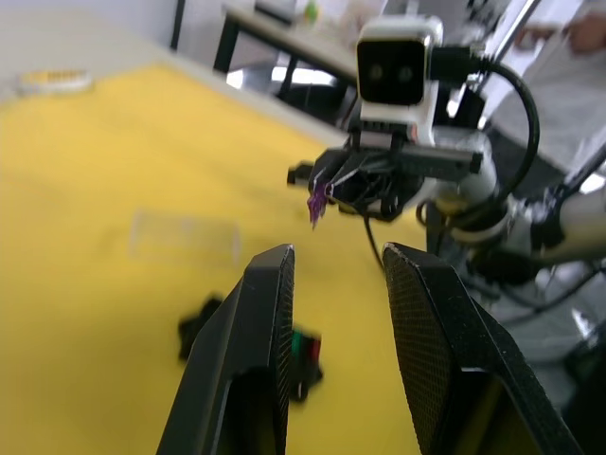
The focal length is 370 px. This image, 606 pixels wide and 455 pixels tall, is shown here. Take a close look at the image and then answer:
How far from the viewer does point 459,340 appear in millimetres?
61

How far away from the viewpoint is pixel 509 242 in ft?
1.22

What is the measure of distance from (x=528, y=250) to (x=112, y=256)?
0.40m

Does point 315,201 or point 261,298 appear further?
point 315,201

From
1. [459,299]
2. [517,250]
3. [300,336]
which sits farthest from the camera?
[517,250]

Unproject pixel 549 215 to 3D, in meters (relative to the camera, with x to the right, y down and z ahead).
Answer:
(0.254, -0.004, 0.374)

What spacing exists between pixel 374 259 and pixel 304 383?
0.20 m

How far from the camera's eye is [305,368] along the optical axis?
0.24m

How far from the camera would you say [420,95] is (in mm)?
218

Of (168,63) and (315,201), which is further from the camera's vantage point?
(168,63)

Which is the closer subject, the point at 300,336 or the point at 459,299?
the point at 459,299

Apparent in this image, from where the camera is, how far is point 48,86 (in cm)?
44.3

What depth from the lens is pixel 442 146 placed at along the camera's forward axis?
0.721ft

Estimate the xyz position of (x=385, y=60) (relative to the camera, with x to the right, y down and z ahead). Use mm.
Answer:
(48, -92, 213)

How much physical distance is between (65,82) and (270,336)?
528mm

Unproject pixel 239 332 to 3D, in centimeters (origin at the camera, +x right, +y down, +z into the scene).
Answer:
(-1.1, 1.9, 6.3)

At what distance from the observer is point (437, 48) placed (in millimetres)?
207

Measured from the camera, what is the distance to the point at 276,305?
0.219 ft

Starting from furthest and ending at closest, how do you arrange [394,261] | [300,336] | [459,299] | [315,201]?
[300,336] → [315,201] → [394,261] → [459,299]

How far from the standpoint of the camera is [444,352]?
6.1 cm

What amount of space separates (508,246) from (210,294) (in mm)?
296

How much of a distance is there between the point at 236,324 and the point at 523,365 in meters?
0.05

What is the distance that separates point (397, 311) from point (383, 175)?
0.444 ft
